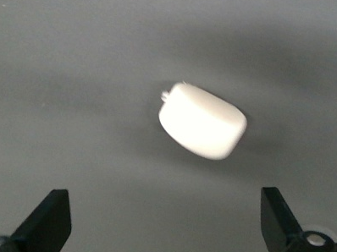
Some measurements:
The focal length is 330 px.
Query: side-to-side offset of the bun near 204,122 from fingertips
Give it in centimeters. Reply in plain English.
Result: The left-right offset of the bun near 204,122 with respect to the end effector is 2.3 centimeters to the right.
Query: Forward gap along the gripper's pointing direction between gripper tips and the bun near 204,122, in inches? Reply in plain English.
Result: Along the gripper's pointing direction, the bun near 204,122 lies ahead of the fingertips by 3.4 inches.
